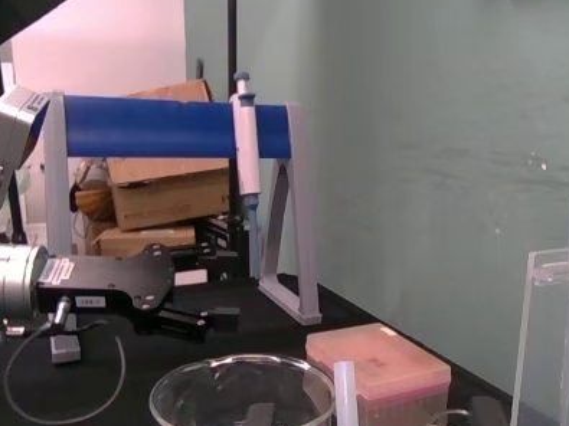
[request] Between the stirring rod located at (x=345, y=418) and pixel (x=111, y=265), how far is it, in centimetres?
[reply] Approximately 32.4 cm
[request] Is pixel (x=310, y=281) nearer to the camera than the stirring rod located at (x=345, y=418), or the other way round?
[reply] The stirring rod located at (x=345, y=418)
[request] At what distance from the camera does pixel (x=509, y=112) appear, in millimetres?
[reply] Approximately 866 mm
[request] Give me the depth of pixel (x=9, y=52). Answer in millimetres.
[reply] Approximately 2484 mm
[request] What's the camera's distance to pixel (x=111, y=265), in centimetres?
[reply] Approximately 45.5 cm
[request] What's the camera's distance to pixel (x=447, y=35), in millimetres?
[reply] Approximately 993 mm
